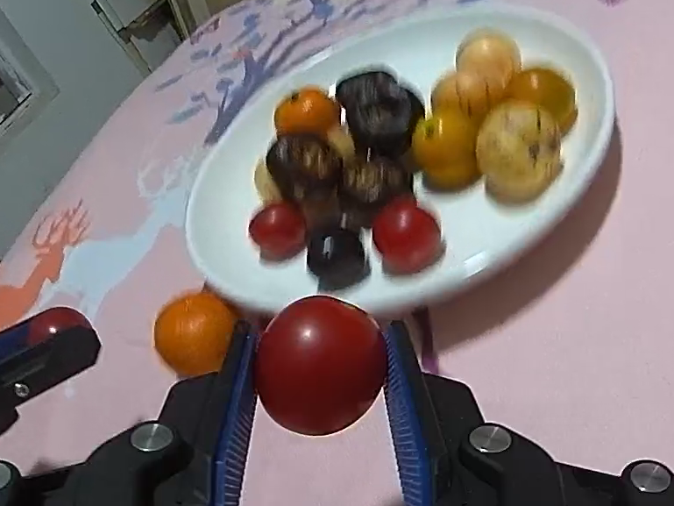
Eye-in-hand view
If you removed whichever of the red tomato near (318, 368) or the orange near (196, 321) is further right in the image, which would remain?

The orange

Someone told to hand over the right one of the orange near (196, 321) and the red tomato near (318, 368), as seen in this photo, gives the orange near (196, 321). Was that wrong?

Yes

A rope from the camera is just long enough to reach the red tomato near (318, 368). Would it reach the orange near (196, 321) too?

No

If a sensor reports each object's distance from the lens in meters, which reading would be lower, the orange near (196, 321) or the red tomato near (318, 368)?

The red tomato

